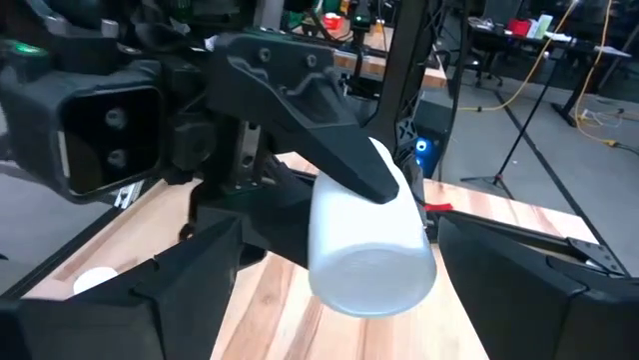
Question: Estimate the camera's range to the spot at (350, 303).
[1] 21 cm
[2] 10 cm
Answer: 2

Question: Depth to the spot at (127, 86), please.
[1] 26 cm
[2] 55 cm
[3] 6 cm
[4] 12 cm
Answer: 4

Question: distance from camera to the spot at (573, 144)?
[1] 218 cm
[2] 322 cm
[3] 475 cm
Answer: 2

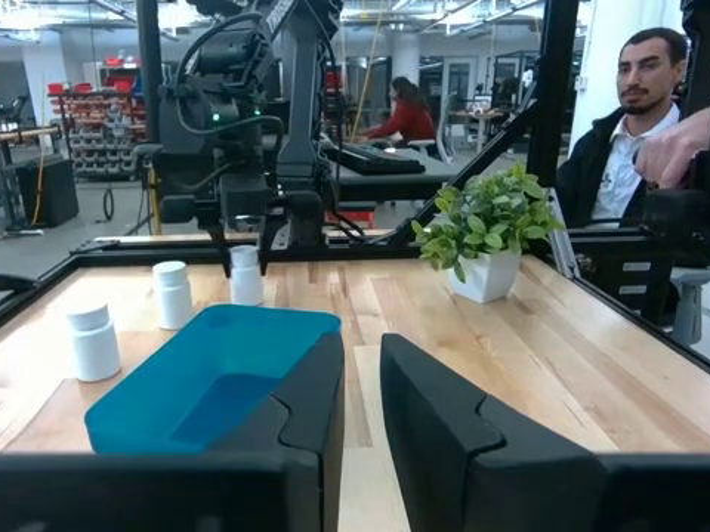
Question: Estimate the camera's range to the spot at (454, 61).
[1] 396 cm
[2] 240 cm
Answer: 1

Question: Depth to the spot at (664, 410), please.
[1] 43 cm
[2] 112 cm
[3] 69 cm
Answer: 1

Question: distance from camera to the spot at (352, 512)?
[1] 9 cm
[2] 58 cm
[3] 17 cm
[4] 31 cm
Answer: 4

